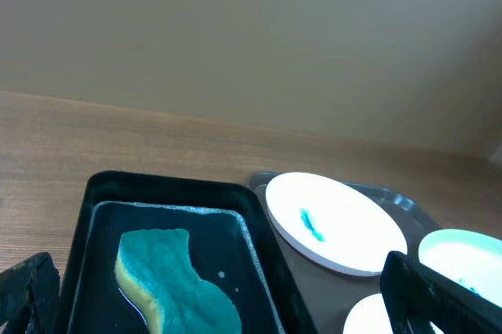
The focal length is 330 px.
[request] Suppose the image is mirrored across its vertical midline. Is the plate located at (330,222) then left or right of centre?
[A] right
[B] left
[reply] [B]
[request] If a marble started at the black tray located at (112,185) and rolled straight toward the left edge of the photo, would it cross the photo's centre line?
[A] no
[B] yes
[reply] [A]
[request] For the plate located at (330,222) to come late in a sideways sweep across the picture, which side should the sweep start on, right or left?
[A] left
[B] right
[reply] [A]
